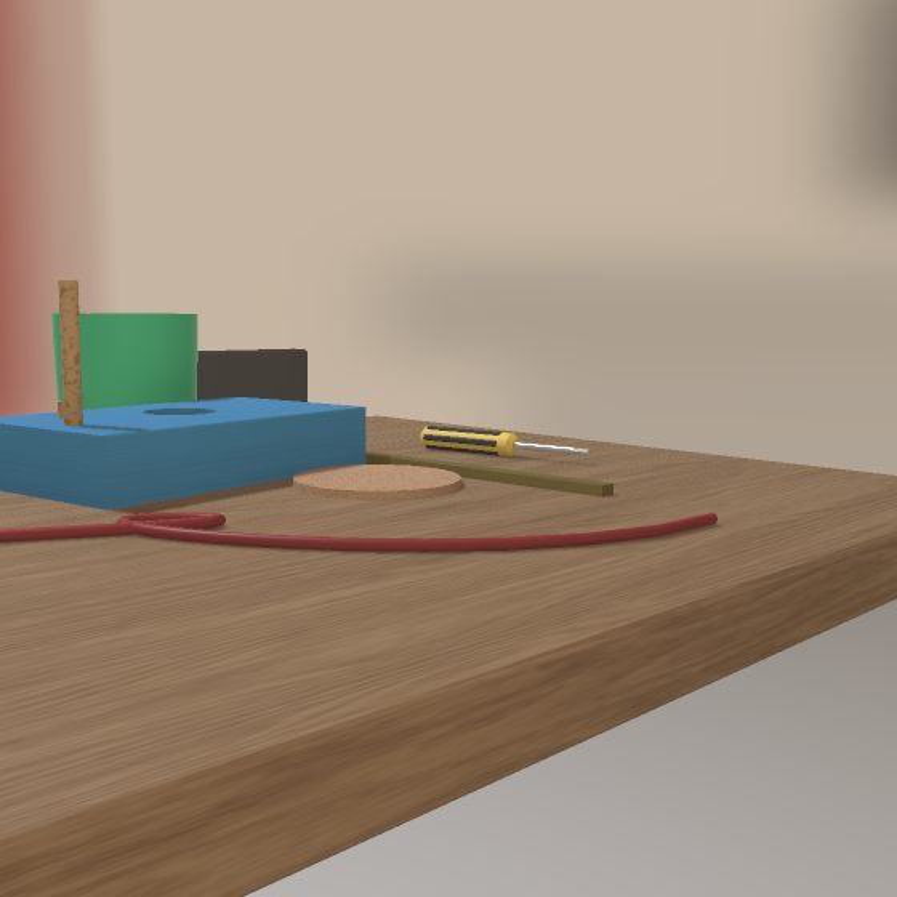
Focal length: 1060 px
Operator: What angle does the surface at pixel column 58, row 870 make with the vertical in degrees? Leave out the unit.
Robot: 0
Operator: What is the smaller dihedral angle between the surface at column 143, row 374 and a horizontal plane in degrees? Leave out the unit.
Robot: 88
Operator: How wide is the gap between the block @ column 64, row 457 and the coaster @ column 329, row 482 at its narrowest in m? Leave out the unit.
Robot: 0.007
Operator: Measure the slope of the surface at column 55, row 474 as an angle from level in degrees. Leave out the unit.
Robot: 90
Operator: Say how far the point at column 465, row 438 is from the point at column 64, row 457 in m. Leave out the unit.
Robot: 0.256
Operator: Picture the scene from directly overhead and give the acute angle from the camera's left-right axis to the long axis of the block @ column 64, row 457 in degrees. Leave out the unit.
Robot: 55
